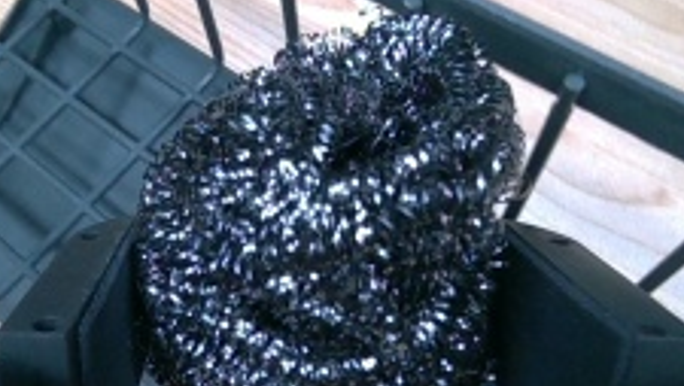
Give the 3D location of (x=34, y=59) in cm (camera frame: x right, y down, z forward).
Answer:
(-9.1, -4.0, 19.0)

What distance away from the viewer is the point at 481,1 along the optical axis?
0.086 meters

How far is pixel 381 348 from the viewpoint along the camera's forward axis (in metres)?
0.077

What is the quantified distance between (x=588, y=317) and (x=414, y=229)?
0.86 inches

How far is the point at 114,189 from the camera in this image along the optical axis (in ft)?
0.598

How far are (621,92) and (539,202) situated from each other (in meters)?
0.107

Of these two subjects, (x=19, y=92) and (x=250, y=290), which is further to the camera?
(x=19, y=92)

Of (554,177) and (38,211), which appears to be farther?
(554,177)

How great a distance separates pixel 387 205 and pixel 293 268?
13mm

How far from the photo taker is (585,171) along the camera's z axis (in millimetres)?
204

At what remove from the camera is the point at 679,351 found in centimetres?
7.2

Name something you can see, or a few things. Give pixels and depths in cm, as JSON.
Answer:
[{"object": "steel wool scourer", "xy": [326, 293], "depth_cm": 7.5}]

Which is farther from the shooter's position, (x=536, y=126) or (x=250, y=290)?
(x=536, y=126)

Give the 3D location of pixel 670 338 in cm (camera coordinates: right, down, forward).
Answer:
(3.4, 1.5, 7.2)

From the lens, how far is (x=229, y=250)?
0.078 m

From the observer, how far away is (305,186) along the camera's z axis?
78 millimetres

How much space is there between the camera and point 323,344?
7.7cm

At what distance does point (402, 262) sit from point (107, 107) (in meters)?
0.138
